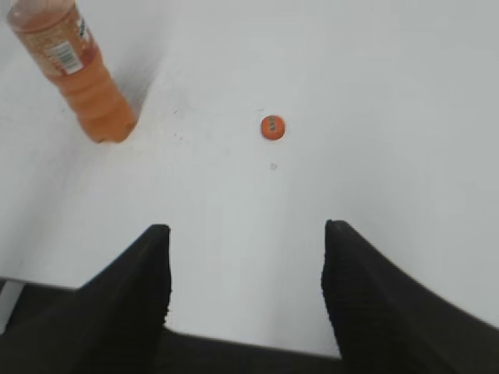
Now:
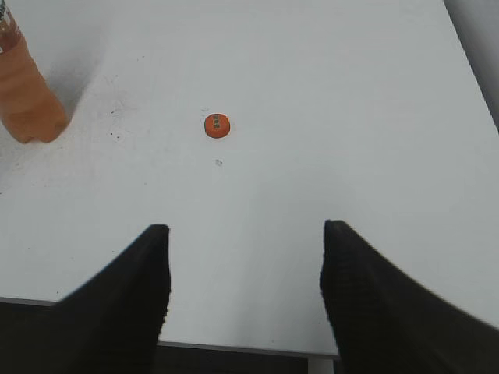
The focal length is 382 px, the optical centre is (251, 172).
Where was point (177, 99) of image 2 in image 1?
[234, 99]
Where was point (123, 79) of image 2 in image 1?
[184, 78]
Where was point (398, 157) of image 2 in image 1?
[454, 165]
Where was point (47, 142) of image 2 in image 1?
[118, 143]
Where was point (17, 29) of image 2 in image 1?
[94, 44]
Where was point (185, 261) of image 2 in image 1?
[242, 262]
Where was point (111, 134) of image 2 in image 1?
[174, 135]
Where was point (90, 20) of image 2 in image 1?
[152, 15]
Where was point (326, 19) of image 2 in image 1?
[386, 9]
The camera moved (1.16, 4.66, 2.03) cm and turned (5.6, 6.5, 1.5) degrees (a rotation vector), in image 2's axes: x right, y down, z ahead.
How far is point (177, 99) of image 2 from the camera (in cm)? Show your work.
Match in image 1: (234, 99)
Lens distortion: small
Corrected for the turn = (234, 99) rotated by (-5.6, -6.5, -1.5) degrees = (189, 138)
Shift in y = 138 - 99 = 39 px
Pixels from centre = 138 - 172 = -34 px
Depth = (focal length * move down - pixels from centre * move ahead) / shift = (382 * 4.66 - (-34) * 2.03) / 39 = (1780.12 - (-69.02)) / 39 = 1849.14 / 39 = 47.4 cm
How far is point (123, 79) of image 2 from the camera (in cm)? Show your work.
Match in image 1: (184, 78)
Lens distortion: small
Corrected for the turn = (184, 78) rotated by (-5.6, -6.5, -1.5) degrees = (138, 117)
Shift in y = 117 - 79 = 38 px
Pixels from centre = 117 - 172 = -55 px
Depth = (focal length * move down - pixels from centre * move ahead) / shift = (382 * 4.66 - (-55) * 2.03) / 38 = (1780.12 - (-111.65)) / 38 = 1891.77 / 38 = 49.8 cm
